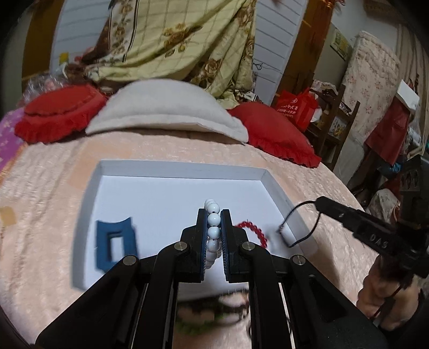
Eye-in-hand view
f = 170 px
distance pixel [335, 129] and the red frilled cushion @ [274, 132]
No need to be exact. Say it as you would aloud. ninety-six centimetres
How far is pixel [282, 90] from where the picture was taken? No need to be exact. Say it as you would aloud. one hundred twenty-one centimetres
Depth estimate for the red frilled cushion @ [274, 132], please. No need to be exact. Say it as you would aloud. fifty-three centimetres
